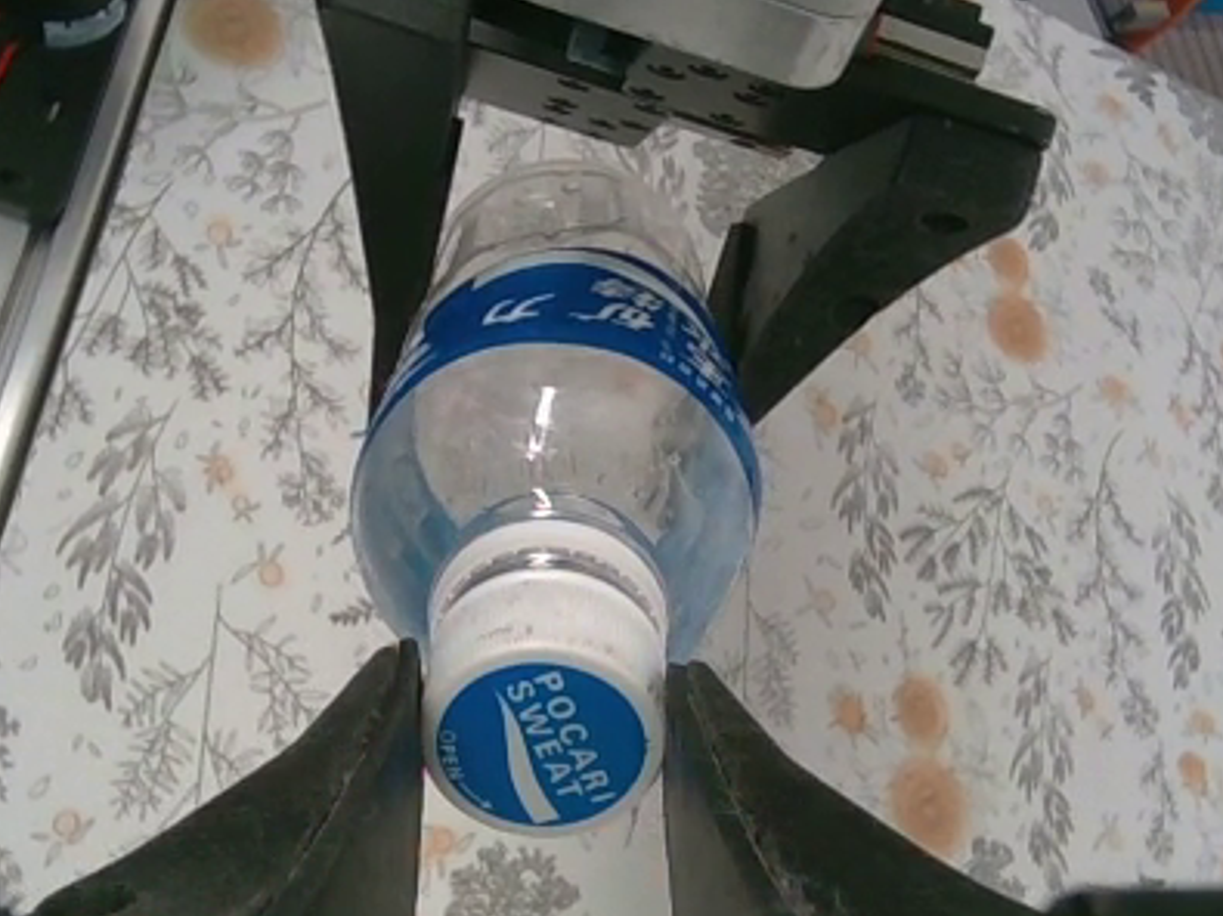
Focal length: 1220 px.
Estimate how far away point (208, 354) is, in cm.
45.2
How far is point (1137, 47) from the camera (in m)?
0.82
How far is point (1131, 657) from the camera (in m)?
0.59
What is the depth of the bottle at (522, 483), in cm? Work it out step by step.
Physical span ≈ 6.0 cm
Edges: (370, 425), (739, 568)
Span in pixels = sqrt((739 - 370)^2 + (568 - 425)^2) = 396 px
Distance from the camera = focal length * physical span / span in pixels = 1220 * 6.0 / 396 = 18.5 cm
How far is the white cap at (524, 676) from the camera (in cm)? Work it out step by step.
Physical span ≈ 2.7 cm
Edges: (429, 674), (664, 680)
Span in pixels = sqrt((664 - 429)^2 + (680 - 674)^2) = 235 px
Distance from the camera = focal length * physical span / span in pixels = 1220 * 2.7 / 235 = 14.0 cm
